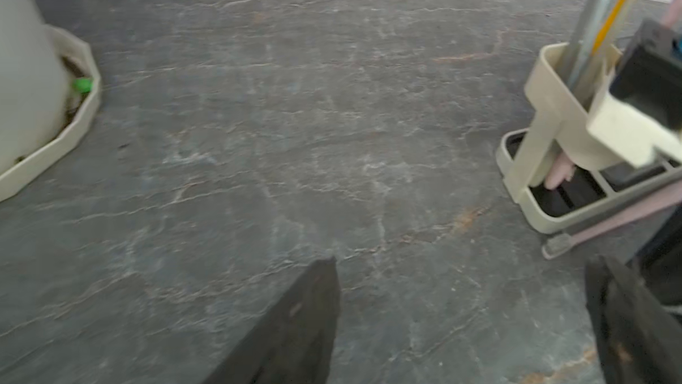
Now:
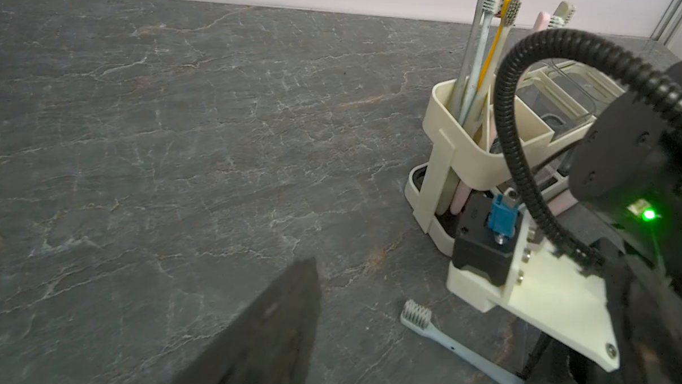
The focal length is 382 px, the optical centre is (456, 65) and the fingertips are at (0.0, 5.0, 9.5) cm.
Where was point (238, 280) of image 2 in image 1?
[333, 217]
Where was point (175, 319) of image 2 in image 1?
[278, 243]
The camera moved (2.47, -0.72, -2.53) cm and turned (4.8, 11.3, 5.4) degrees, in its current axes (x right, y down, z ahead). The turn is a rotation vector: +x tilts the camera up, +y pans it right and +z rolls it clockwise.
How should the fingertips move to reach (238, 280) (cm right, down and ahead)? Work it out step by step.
Same point in image 1: (333, 217)
Lens distortion: small
Without the rotation = (333, 217) rotated by (-4.8, -11.3, -5.4) degrees = (255, 287)
Shift in x = 255 - 238 = 17 px
Pixels from centre = 255 - 456 = -201 px
Depth = (focal length · move right - pixels from centre · move ahead) / shift = (382 · 2.47 - (-201) · (-2.53)) / 17 = (943.54 - 508.53) / 17 = 435.01 / 17 = 25.6 cm
Right of the camera ≈ -14.7 cm
Down from the camera ≈ 13.5 cm
Offset = (right, down, depth) - fingertips = (-14.7, 13.5, 25.6) - (0.0, 5.0, 9.5) = (-14.7, 8.5, 16.1) cm
Is that point where the fingertips would close? no
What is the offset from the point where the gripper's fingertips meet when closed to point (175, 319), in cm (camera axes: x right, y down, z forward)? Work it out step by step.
Same point in image 1: (278, 243)
Lens distortion: small, but non-square pixels can throw off triangulation
Depth by eye ≈ 23.8 cm
Right of the camera ≈ -17.6 cm
Down from the camera ≈ 14.9 cm
Offset = (right, down, depth) - fingertips = (-17.6, 14.9, 23.8) - (0.0, 5.0, 9.5) = (-17.6, 9.9, 14.3) cm
Is that point where the fingertips would close? no
